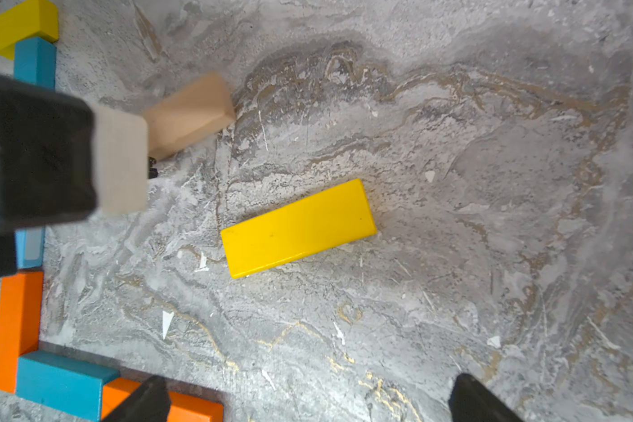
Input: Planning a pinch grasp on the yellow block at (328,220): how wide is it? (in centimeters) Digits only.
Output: 3.0
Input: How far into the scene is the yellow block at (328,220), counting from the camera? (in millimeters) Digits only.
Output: 170
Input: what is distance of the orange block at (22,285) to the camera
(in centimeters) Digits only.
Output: 24.3
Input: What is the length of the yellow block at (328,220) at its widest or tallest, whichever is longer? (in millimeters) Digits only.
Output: 91
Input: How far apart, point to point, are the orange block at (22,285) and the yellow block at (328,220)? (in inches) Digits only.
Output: 10.2
